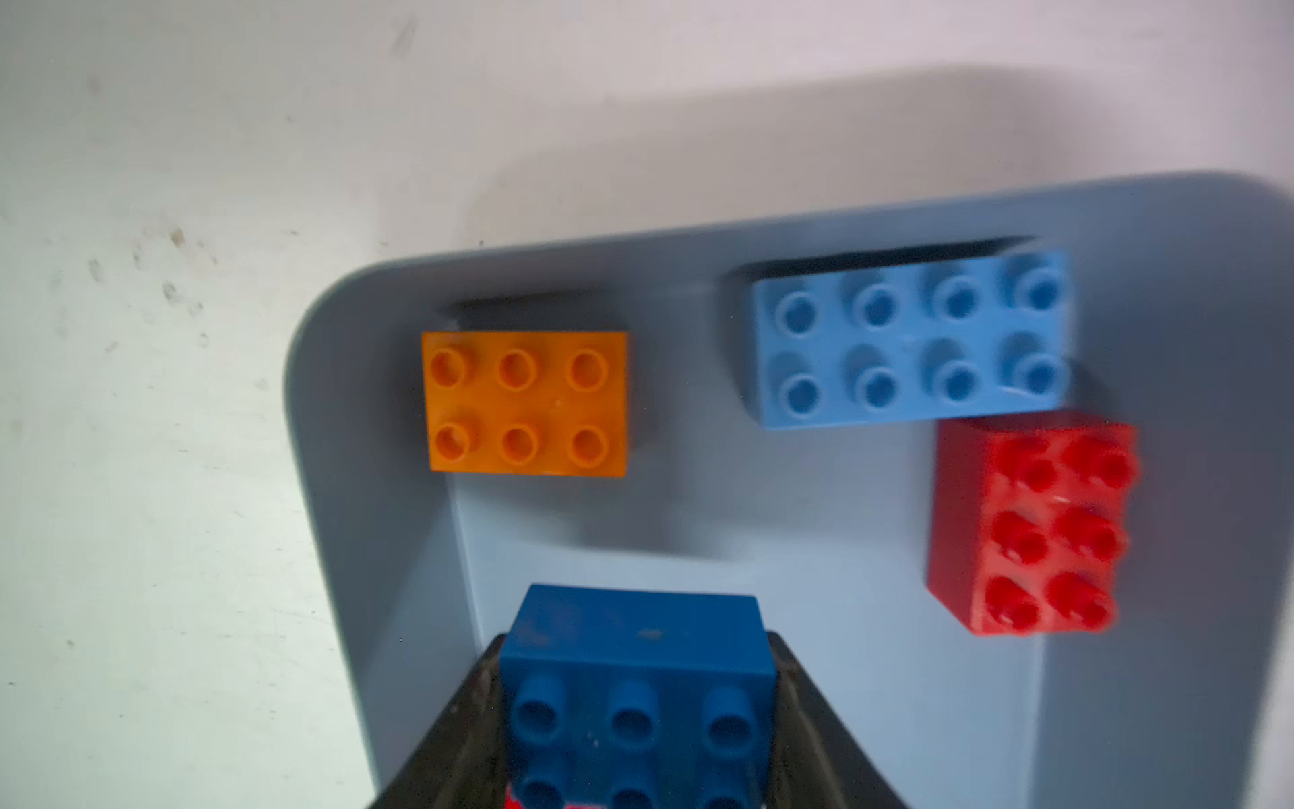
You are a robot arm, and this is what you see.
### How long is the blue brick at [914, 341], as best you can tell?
~6.5 cm

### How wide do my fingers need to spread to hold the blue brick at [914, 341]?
~3.2 cm

